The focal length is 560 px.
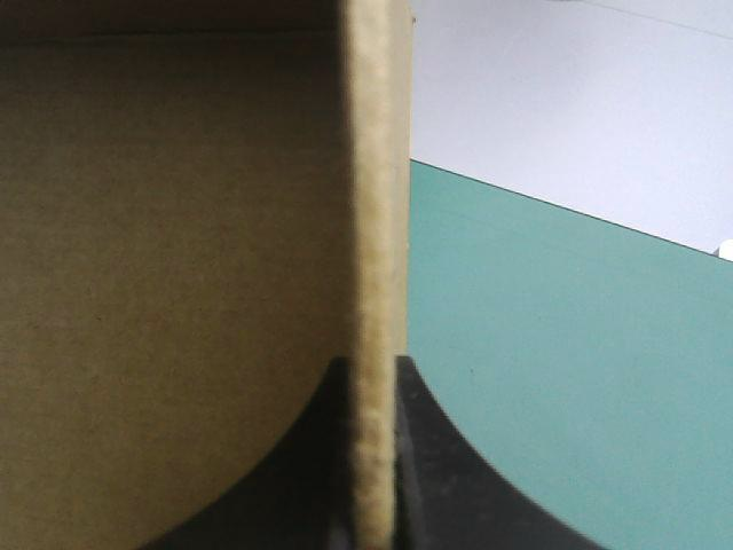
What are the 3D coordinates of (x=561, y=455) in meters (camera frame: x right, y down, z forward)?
(0.164, 0.173, 0.477)

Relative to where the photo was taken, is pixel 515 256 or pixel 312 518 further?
pixel 515 256

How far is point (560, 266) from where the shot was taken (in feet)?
1.88

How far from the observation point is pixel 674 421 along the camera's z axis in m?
0.49

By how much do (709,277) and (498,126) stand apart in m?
0.42

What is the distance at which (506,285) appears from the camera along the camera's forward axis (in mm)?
559

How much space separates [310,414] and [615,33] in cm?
126.4

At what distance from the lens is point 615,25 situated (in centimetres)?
116.4

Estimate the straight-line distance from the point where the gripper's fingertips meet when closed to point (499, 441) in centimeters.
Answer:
39.8

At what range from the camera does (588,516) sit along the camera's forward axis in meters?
0.45

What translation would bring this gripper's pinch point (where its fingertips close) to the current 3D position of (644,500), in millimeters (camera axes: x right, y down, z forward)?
(224, 171, 338)

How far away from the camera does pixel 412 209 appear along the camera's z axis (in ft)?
1.98

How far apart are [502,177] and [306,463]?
2.557 feet

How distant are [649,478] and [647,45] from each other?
949 millimetres

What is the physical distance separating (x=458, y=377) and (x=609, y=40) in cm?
92.5

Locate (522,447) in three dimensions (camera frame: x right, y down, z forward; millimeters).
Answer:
(133, 168, 479)

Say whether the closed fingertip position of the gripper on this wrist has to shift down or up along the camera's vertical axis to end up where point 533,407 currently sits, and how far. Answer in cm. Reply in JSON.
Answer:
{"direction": "down", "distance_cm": 10.7}

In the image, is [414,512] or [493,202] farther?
[493,202]

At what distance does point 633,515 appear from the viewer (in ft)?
1.49

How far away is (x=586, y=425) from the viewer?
0.49 meters

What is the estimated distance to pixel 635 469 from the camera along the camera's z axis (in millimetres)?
473

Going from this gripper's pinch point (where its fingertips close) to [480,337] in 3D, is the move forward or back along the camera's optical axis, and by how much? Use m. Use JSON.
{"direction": "forward", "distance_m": 0.407}

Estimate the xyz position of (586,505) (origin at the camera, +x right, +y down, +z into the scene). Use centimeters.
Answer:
(17.8, 20.6, 45.7)

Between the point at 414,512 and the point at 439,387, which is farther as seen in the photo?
the point at 439,387
